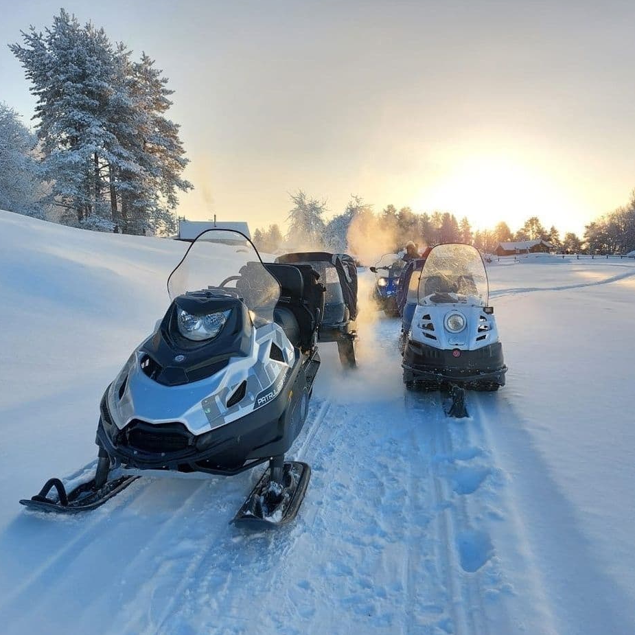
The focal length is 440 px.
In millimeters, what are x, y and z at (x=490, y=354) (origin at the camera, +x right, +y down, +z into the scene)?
(1862, 398, 4721)

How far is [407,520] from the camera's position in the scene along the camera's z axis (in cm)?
287

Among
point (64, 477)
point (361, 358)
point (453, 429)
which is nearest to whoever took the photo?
point (64, 477)

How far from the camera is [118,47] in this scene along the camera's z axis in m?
24.3

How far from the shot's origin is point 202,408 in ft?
8.32

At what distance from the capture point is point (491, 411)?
15.4ft

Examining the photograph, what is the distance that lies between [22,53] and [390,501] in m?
29.4

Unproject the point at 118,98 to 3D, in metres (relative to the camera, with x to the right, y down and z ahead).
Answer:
(-10.43, -11.47, 22.73)

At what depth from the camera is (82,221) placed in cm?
2379

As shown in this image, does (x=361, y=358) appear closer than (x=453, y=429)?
No

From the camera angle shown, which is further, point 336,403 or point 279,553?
point 336,403

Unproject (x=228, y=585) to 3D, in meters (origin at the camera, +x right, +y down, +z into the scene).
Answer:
(-0.47, 1.40, 2.30)

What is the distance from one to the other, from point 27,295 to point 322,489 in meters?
6.63

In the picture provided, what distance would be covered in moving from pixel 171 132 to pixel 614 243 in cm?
7704

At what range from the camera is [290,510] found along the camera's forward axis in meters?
2.75

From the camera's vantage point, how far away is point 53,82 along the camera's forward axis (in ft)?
73.8

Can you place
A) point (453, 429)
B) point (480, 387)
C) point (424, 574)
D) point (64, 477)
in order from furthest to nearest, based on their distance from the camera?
point (480, 387)
point (453, 429)
point (64, 477)
point (424, 574)

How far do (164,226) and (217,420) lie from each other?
28.1 metres

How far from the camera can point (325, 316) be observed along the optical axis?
649cm

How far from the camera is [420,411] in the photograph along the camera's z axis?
15.8ft

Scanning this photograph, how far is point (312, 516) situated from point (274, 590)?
0.66 m

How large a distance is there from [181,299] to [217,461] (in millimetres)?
1113

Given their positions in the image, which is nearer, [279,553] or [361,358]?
[279,553]
